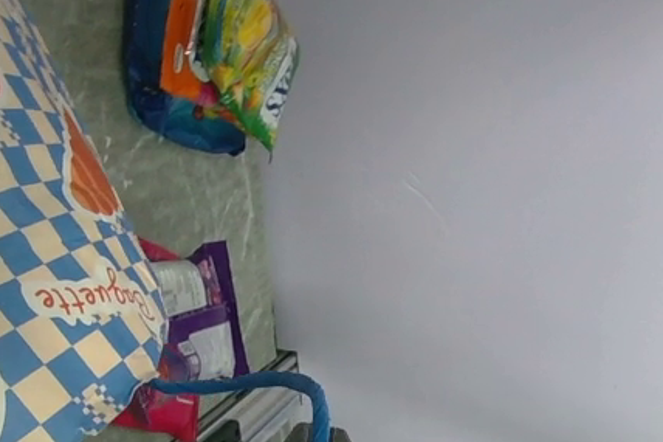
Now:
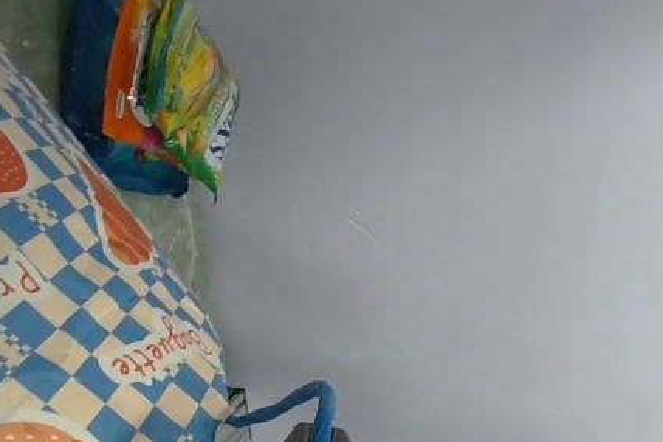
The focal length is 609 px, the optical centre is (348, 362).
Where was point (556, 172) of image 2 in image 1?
[626, 137]
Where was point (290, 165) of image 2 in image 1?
[349, 127]
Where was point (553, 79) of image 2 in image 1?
[628, 36]
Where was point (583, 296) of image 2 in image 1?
[648, 270]
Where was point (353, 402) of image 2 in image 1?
[404, 370]
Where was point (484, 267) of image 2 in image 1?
[543, 236]
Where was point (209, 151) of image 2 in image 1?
[266, 108]
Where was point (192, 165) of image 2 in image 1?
[248, 122]
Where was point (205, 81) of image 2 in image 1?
[262, 36]
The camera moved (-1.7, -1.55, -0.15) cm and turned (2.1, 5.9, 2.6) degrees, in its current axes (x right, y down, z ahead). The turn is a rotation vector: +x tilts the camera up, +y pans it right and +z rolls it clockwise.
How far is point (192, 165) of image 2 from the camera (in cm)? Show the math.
In image 1: (248, 122)
Lens distortion: small
Corrected for the turn = (248, 122) rotated by (-2.1, -5.9, -2.6) degrees = (174, 148)
Disparity in x = 174 - 192 = -18 px
Pixels from centre = 174 - 348 = -174 px
Depth = (focal length * move right - pixels from centre * move ahead) / disparity = (609 * (-1.7) - (-174) * (-0.15)) / (-18) = (-1035.3 - 26.1) / (-18) = -1061.4 / (-18) = 59.0 cm
